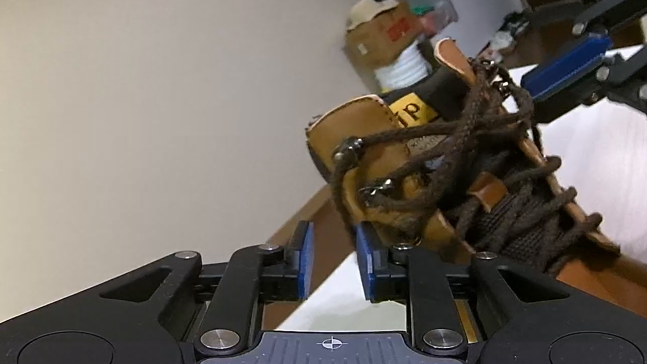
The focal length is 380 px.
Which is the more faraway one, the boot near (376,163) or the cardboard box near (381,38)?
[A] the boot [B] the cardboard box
B
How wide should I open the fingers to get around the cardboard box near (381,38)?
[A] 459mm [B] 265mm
B
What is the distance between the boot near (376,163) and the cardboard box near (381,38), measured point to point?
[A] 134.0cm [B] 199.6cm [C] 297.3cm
B
